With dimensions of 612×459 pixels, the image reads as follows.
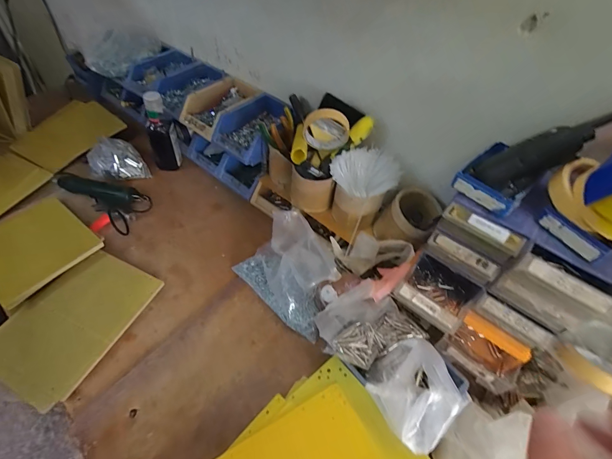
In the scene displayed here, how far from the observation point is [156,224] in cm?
77.4

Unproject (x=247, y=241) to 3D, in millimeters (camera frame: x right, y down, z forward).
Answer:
(-132, 27, 734)

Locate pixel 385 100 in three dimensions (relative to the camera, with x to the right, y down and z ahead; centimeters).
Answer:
(21.5, -35.2, 91.3)

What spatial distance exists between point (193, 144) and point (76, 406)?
2.072ft

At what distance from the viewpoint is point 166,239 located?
75.1 cm

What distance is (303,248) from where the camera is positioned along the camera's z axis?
661 millimetres

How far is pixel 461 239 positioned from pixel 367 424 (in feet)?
0.99

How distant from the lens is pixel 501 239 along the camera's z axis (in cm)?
42.8

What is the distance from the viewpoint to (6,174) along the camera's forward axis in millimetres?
883

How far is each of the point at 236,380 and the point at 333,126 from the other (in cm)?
51.3

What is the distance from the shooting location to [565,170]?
0.41 meters

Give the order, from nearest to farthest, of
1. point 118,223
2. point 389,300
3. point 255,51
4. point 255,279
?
1. point 389,300
2. point 255,279
3. point 118,223
4. point 255,51

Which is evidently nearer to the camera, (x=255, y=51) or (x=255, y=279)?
(x=255, y=279)

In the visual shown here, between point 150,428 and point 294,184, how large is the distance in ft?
1.63

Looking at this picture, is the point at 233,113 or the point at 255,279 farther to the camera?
the point at 233,113

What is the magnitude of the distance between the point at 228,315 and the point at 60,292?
0.34m

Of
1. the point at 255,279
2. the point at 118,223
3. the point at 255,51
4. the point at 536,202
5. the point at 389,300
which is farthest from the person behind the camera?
the point at 255,51

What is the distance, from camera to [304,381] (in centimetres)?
52.4

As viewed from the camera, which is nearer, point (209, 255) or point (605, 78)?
point (605, 78)

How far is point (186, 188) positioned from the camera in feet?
2.77

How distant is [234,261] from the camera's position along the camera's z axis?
0.72 m

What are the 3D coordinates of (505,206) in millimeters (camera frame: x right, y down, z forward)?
(252, -29, 428)

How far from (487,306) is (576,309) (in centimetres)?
12.2
